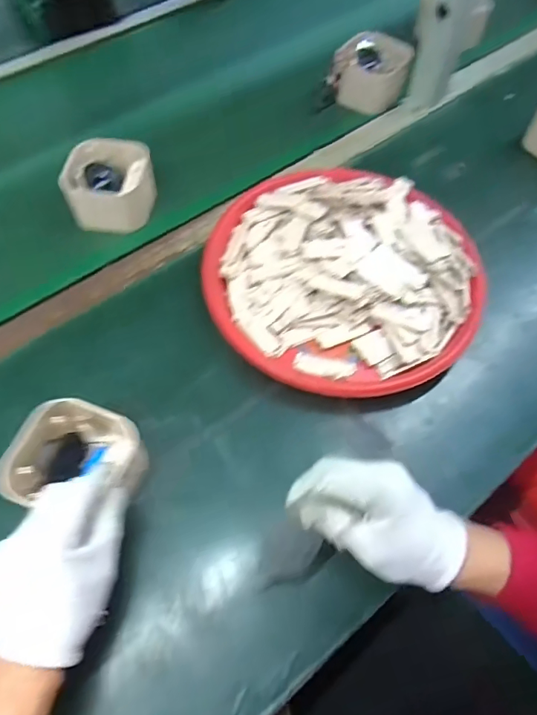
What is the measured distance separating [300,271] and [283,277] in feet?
0.06

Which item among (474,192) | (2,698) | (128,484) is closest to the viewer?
(2,698)

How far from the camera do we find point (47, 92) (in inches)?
32.08

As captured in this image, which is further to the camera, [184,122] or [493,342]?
[184,122]

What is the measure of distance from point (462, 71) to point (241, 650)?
882 mm

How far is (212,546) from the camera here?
1.347 feet

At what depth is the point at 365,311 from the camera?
508 mm

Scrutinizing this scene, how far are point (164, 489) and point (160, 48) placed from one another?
0.81 meters

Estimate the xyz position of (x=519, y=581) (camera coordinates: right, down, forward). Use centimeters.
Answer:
(18.5, 16.6, 36.2)

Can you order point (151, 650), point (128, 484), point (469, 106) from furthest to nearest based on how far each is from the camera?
point (469, 106), point (128, 484), point (151, 650)

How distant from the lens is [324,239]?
1.777 ft

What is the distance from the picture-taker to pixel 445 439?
0.47 meters

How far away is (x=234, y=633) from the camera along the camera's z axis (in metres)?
0.38

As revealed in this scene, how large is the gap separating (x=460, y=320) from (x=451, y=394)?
0.249ft

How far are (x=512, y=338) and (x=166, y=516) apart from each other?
0.40 m

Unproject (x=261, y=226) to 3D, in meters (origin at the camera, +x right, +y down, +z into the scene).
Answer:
(-0.008, -0.148, 0.557)

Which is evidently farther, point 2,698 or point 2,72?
point 2,72

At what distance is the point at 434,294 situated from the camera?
512 mm

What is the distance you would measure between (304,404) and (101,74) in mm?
734

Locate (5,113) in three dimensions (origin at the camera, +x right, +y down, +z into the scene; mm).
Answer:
(-424, -395, 795)

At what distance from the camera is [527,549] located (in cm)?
35.7

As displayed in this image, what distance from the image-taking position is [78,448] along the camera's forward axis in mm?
426

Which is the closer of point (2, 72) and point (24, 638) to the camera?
point (24, 638)
